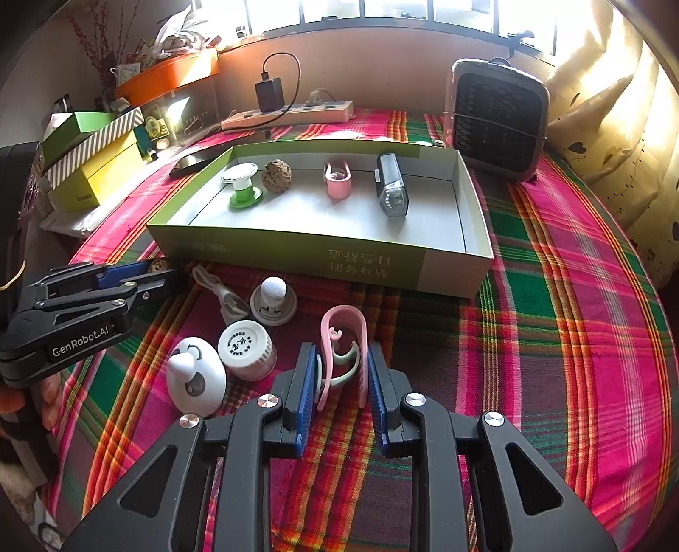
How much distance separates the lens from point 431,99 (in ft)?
1.375

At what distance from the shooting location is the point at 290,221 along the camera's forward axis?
202 mm

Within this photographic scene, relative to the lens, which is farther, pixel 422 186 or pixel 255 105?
pixel 255 105

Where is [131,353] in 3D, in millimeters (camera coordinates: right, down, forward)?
(-142, 47, 135)

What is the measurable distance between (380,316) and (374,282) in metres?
0.021

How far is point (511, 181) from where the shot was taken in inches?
9.16

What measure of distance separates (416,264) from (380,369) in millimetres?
62

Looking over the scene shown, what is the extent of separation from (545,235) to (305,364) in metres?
0.230

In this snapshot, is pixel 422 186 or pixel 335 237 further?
pixel 422 186

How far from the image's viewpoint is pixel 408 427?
0.070 meters

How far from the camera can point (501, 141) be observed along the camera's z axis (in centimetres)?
20.4

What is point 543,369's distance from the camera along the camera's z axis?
0.361 feet

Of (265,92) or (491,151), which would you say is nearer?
(491,151)

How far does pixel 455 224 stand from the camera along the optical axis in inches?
7.31

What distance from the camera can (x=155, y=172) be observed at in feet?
1.148

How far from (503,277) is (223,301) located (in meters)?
0.179

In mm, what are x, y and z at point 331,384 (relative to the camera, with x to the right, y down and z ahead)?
(-3, 45, 113)
